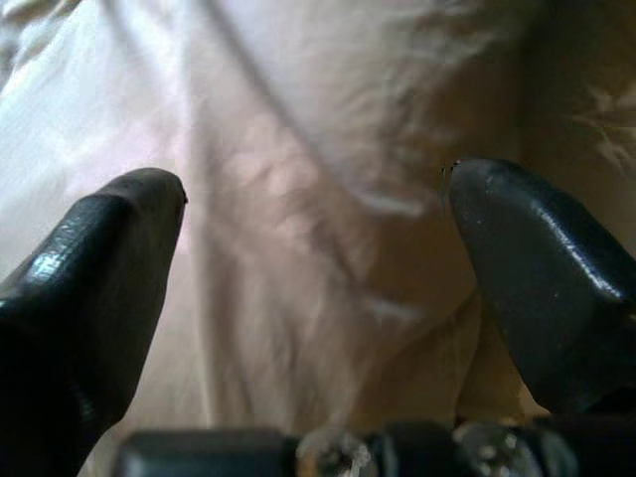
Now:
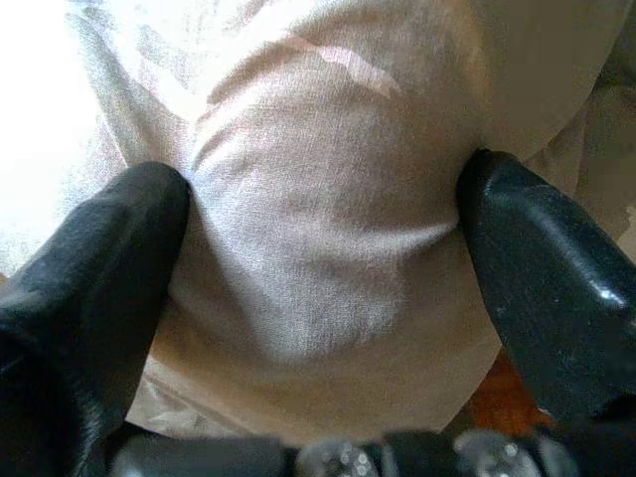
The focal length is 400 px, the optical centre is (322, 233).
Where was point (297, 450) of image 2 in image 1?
on the gripper
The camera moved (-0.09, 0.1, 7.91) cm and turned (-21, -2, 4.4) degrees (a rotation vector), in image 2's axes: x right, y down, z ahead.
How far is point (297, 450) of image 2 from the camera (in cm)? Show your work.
In image 1: it moves with the camera, so can't triangulate
Estimated depth ≈ 5.1 cm
